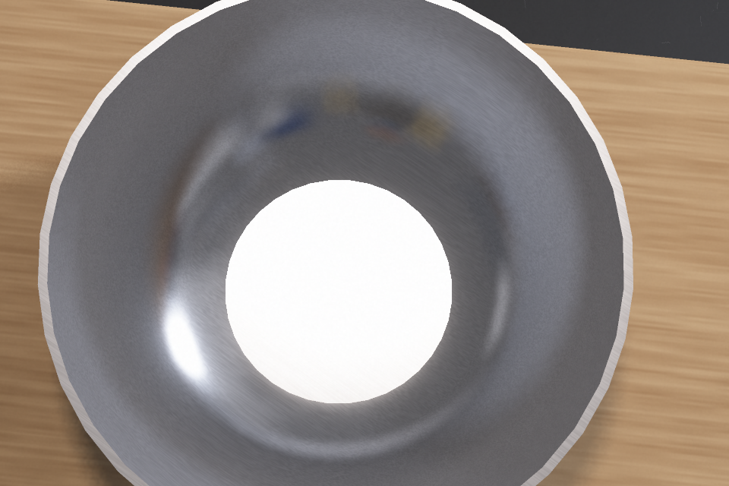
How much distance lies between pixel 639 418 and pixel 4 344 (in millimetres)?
223

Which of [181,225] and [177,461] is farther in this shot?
[181,225]

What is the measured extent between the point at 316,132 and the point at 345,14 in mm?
49

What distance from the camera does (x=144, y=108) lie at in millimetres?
604

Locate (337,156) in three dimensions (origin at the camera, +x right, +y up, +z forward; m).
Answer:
(-0.010, 0.031, 0.638)

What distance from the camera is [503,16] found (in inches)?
61.37

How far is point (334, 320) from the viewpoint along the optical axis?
24.75 inches

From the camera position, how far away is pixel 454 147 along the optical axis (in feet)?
2.065

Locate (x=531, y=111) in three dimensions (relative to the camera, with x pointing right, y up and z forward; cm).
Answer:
(5.6, 4.4, 60.4)

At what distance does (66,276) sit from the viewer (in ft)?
1.926

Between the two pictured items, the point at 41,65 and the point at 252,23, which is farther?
the point at 41,65

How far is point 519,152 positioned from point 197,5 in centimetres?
98.2

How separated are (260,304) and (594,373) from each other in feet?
0.407

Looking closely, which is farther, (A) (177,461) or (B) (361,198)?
(B) (361,198)

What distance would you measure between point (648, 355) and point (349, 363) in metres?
0.104

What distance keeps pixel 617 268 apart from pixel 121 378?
0.166m

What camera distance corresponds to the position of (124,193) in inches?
24.03

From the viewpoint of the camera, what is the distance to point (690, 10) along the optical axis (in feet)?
5.116

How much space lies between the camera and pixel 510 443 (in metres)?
0.591

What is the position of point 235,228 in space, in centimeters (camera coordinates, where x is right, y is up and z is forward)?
(-4.5, 0.5, 63.5)

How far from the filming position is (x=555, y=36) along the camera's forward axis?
1555 mm
